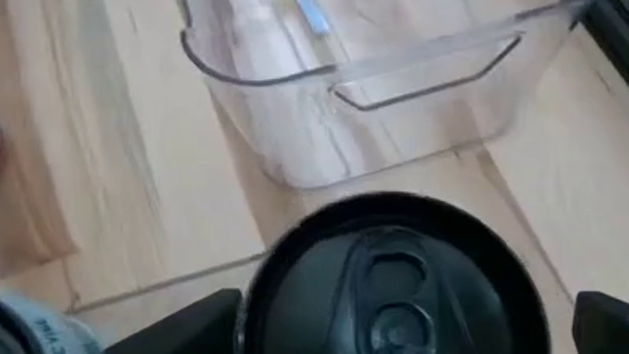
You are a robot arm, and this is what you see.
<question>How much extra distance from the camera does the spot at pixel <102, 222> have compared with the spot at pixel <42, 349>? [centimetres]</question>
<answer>19.2 cm.</answer>
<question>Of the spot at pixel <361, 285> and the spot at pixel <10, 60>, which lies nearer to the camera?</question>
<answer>The spot at pixel <361, 285>.</answer>
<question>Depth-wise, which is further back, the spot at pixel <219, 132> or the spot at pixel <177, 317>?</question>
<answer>The spot at pixel <219, 132>.</answer>
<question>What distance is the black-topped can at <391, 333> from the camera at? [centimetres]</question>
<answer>9.7 cm.</answer>
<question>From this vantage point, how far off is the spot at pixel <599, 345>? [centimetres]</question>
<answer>8.9 cm.</answer>
